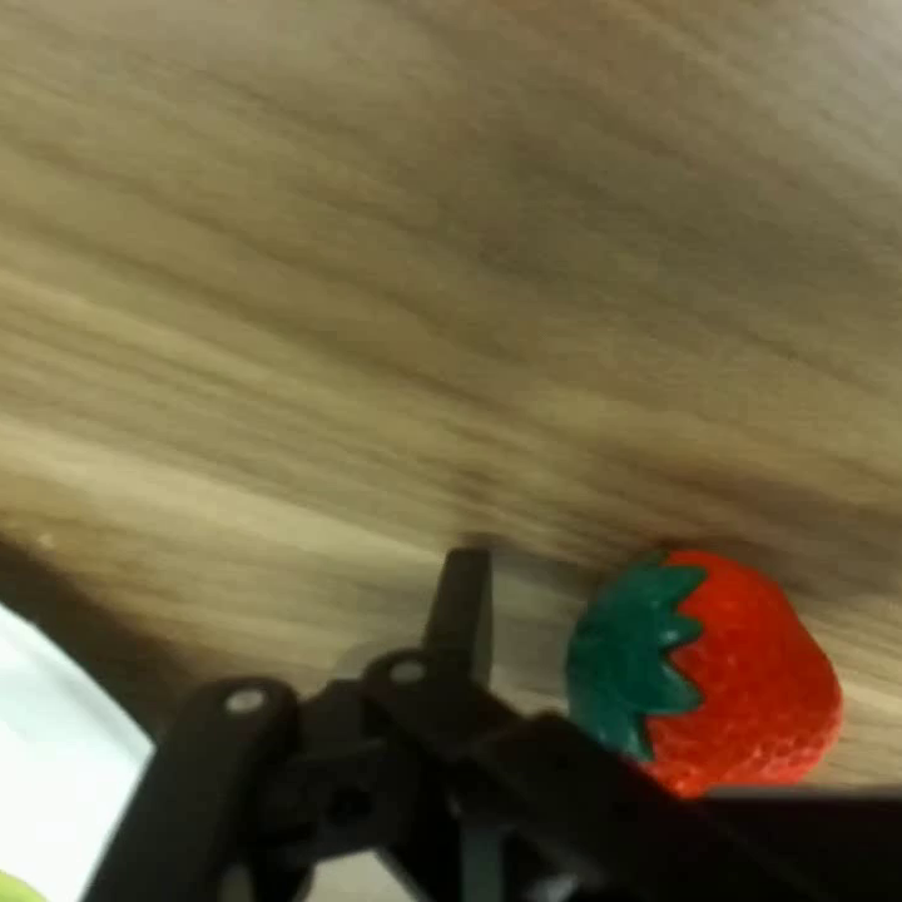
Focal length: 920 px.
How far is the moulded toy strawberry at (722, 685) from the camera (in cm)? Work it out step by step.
Real size ≈ 4.4 cm
Endpoints: (595, 599), (822, 753)
Size in the image = √((822 - 595)² + (753 - 599)²) = 274 px
Depth = focal length · real size / size in the image = 920 · 4.4 / 274 = 14.8 cm
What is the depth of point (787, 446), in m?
0.164
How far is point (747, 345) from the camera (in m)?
0.154
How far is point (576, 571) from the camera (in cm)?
17.3
